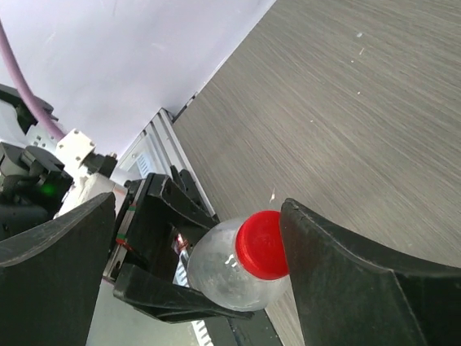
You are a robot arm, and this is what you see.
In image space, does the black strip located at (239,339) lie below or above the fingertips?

below

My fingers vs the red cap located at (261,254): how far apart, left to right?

3.0 centimeters to the right

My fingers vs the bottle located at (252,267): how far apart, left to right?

2.6 centimeters to the right

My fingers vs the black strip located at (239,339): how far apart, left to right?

5.5 centimeters to the right

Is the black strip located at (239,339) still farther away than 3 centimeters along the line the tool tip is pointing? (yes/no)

no

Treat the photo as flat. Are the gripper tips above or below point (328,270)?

above

